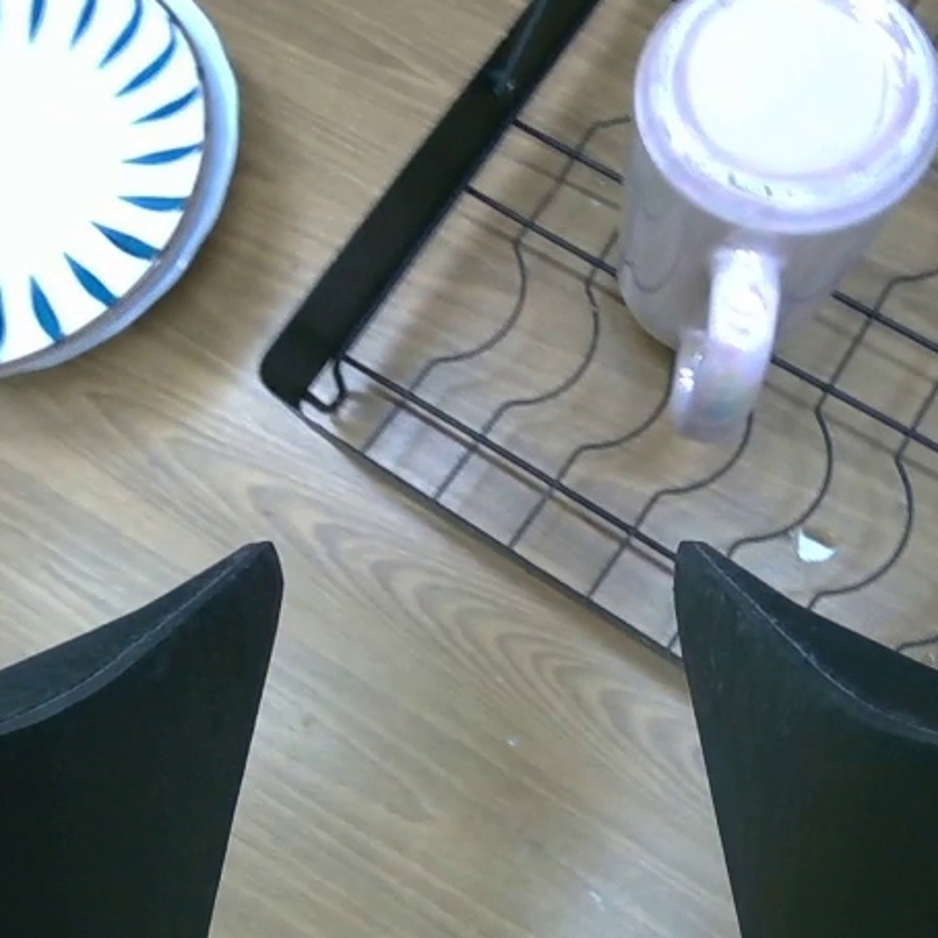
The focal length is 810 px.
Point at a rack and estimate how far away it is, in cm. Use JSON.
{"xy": [922, 480], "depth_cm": 33.4}
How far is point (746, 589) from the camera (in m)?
0.114
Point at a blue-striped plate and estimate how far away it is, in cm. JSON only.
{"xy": [27, 98], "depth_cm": 35.6}
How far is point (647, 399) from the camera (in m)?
0.349
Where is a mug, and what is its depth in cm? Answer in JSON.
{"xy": [788, 83], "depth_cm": 21.8}
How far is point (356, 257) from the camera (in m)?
0.305
